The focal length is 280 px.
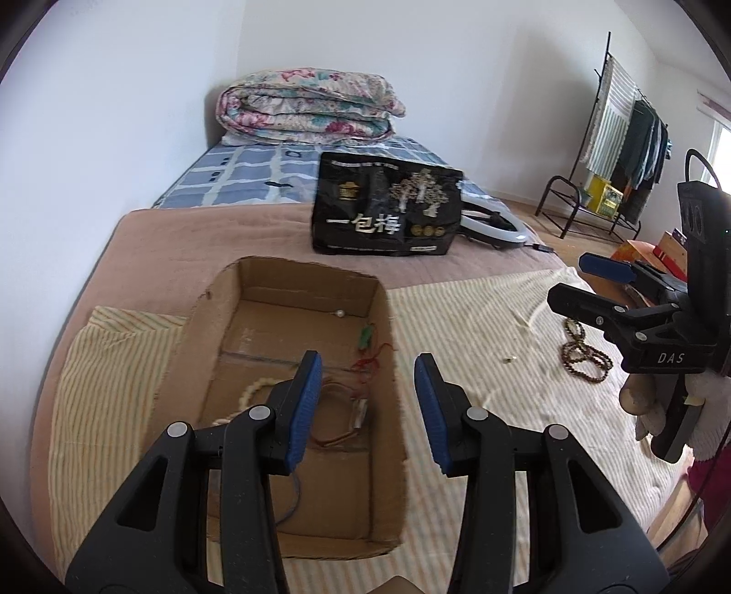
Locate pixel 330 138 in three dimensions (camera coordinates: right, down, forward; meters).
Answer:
(-0.144, -0.597, 1.005)

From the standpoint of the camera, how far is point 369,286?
0.990ft

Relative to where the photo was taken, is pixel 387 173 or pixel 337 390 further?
pixel 387 173

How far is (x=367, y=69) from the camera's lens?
1.19 metres

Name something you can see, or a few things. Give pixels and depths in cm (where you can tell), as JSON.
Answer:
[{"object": "green pendant", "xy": [366, 333], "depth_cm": 30.1}, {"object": "brown-strapped watch", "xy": [341, 416], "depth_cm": 23.2}, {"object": "black clothes rack", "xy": [597, 101]}, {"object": "blue checked sheet", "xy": [247, 178], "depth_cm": 64.6}, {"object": "small pale scrap", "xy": [507, 360], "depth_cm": 31.4}, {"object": "dark bead strand", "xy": [583, 354]}]

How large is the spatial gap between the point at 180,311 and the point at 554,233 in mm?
2113

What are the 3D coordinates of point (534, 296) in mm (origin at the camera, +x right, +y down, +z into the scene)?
(290, 15, 425)

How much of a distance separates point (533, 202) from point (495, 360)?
2265mm

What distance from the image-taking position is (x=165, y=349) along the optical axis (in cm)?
23.9

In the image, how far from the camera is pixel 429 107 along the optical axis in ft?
4.60

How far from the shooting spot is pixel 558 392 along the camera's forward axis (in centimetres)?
28.1

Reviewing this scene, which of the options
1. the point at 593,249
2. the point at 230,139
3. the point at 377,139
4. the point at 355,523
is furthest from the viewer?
the point at 593,249

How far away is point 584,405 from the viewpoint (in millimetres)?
268

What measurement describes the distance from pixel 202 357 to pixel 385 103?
1071 mm

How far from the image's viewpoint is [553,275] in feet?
1.62

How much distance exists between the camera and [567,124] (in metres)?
1.53

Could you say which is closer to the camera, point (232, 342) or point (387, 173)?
point (232, 342)

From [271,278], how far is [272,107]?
35.40 inches
